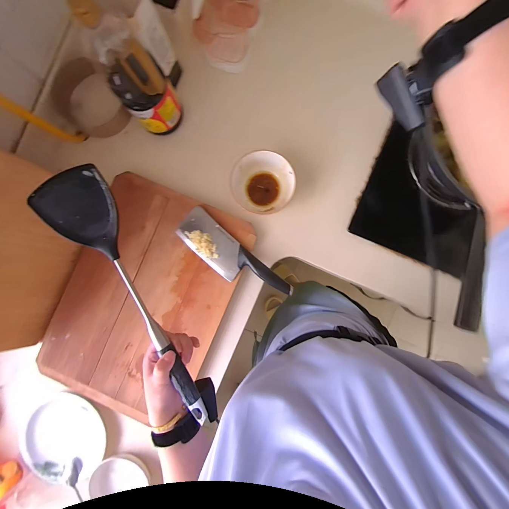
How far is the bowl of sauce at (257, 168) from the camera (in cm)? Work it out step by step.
Opposite edges: (230, 182), (296, 182)
Physical size ≈ 14.1 cm
Size in the image = 296 − 230 = 66 px
Focal length ≈ 250 px
Distance from the camera = focal length × physical size / size in the image = 250 × 14.1 / 66 = 53.4 cm
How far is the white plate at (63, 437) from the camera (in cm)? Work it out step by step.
Opposite edges: (63, 391), (63, 484)
Physical size ≈ 20.4 cm
Size in the image = 484 − 391 = 93 px
Distance from the camera = focal length × physical size / size in the image = 250 × 20.4 / 93 = 54.8 cm
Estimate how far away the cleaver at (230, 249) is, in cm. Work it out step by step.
Opposite edges: (192, 209), (289, 294)
Physical size ≈ 27.1 cm
Size in the image = √((289 − 192)² + (294 − 209)²) = 129 px
Distance from the camera = focal length × physical size / size in the image = 250 × 27.1 / 129 = 52.5 cm
